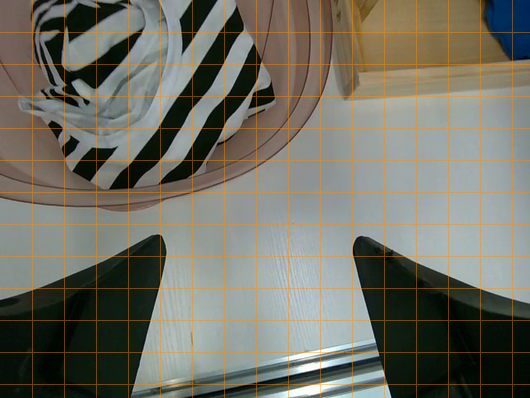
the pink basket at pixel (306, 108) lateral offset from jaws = Right: 41mm.
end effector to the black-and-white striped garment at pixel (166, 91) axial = 187mm.
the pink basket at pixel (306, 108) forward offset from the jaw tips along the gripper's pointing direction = 197mm.
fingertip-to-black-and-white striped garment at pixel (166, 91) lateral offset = Left: 92mm.
